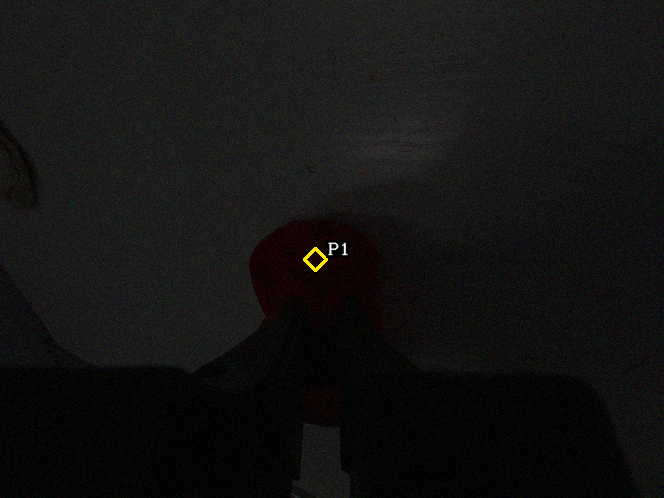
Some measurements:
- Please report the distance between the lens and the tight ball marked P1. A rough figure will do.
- 13 cm
